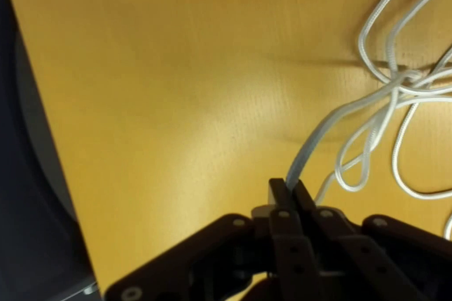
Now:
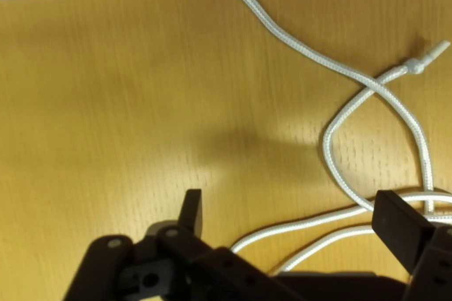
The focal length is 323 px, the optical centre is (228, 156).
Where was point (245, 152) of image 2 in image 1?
[282, 44]
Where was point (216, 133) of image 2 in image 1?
[263, 33]
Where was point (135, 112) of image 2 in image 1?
[210, 22]
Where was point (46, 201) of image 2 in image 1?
[160, 86]
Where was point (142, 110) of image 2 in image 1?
[214, 20]
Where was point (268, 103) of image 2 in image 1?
[298, 8]
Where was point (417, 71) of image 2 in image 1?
out of view
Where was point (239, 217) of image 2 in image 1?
[279, 90]
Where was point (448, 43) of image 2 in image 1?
out of view
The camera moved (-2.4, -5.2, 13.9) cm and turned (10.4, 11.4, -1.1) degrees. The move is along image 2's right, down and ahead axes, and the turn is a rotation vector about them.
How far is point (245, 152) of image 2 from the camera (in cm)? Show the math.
In image 1: (282, 44)
Lens distortion: small
Without the rotation = (282, 44) rotated by (-10.4, -11.4, 1.1) degrees = (218, 108)
Shift in y = 108 − 152 = -44 px
Pixels from centre = 108 − 156 = -48 px
Depth = (focal length × move down − pixels from centre × move ahead) ÷ shift = (323 × (-5.2) − (-48) × 13.9) ÷ (-44) = (-1679.6 − (-667.2)) ÷ (-44) = -1012.4 ÷ (-44) = 23.0 cm
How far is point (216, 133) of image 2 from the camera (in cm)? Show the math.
In image 1: (263, 33)
Lens distortion: small
Without the rotation = (263, 33) rotated by (-10.4, -11.4, 1.1) degrees = (200, 97)
Shift in y = 97 − 133 = -36 px
Pixels from centre = 97 − 156 = -59 px
Depth = (focal length × move down − pixels from centre × move ahead) ÷ shift = (323 × (-5.2) − (-59) × 13.9) ÷ (-36) = (-1679.6 − (-820.1)) ÷ (-36) = -859.5 ÷ (-36) = 23.9 cm
